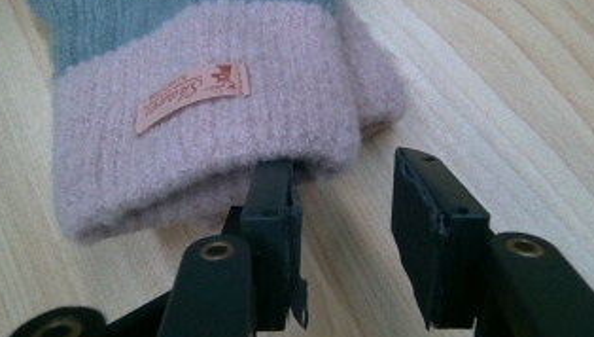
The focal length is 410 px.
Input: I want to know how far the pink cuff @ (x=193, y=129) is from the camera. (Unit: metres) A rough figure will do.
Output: 0.11 metres
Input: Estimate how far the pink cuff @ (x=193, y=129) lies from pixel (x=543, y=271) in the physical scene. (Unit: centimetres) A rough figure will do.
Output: 8 centimetres
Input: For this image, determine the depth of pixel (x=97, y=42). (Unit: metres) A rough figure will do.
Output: 0.14 metres
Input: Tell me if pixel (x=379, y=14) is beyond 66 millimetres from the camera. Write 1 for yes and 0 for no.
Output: 1
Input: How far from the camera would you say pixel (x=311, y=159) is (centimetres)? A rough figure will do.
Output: 10 centimetres
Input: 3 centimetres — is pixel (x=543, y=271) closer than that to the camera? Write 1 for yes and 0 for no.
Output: 0
